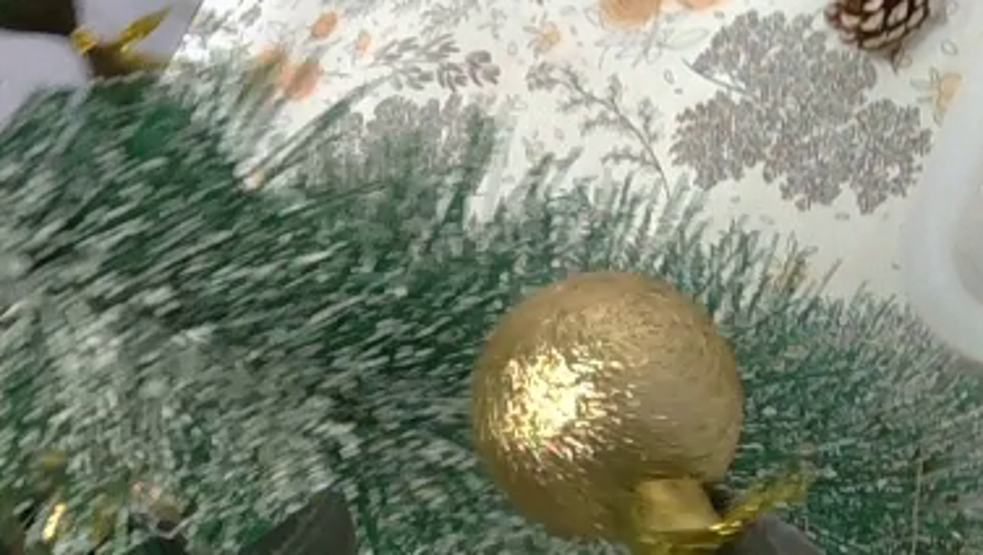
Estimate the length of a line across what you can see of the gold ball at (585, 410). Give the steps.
Real size ≈ 4.2 cm
Endpoints: (490, 469), (715, 330)
Size in the image = √((715 - 490)² + (469 - 330)²) = 264 px
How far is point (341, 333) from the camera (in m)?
0.18
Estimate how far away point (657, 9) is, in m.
0.51
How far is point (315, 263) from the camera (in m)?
0.18
